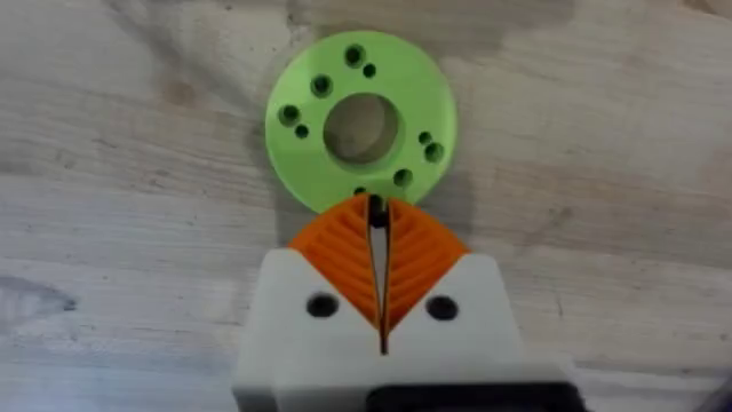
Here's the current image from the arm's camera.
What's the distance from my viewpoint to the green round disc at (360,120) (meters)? That's 0.206 meters.
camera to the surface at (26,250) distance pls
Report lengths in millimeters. Looks like 206 millimeters.
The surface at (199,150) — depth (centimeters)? The depth is 20.1 centimeters.
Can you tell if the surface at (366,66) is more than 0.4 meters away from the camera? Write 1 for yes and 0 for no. 0
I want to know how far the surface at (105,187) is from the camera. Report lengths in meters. 0.201 meters from the camera.
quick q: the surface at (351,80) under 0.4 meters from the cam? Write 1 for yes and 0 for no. 1
